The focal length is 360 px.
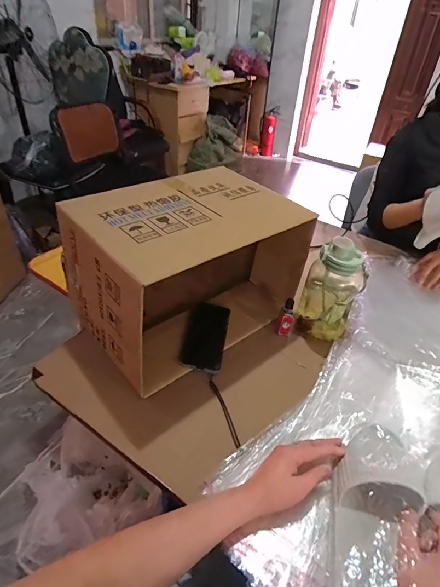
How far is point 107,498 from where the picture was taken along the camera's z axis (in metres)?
1.06

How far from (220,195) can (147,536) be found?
1.844ft

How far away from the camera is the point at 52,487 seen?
1.04 metres

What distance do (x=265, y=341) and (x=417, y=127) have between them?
2.635 feet

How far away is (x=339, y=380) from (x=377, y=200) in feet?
2.51

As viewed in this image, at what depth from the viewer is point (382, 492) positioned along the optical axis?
1.445 feet

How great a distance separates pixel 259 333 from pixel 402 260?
520mm

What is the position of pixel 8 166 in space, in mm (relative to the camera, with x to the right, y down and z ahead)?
(-1093, -655, 1861)

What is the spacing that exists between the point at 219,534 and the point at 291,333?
41.8cm

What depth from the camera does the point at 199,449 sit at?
1.932 ft

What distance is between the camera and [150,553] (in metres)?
0.41

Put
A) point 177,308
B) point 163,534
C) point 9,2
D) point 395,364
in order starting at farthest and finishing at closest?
point 9,2 > point 177,308 > point 395,364 > point 163,534

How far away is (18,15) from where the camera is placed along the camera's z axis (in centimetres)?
157.3

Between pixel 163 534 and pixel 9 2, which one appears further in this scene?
pixel 9 2

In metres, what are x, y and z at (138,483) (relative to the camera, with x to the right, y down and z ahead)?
(-0.237, 0.551, 1.044)

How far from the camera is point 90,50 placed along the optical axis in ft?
5.77

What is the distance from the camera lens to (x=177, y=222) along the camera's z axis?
601mm

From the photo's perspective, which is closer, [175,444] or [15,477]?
[175,444]

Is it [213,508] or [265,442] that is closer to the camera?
[213,508]

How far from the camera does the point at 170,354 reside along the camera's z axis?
710 mm

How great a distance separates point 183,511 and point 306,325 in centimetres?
44.4

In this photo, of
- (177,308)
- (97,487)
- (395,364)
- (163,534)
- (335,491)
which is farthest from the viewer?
(97,487)

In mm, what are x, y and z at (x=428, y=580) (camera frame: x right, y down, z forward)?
(220, 303, 380)
